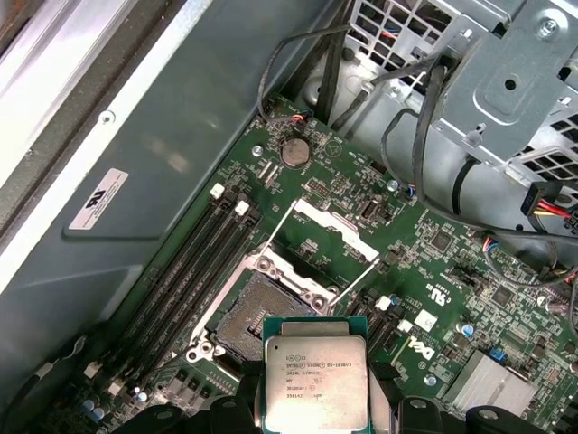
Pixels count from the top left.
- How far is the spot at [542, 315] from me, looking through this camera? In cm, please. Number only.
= 25.4
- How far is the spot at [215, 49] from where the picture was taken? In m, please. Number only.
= 0.154
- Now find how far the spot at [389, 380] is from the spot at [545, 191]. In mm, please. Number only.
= 165
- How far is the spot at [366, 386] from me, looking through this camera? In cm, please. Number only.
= 14.3
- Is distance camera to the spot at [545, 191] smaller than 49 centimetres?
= Yes
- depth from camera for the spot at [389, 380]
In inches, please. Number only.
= 5.2
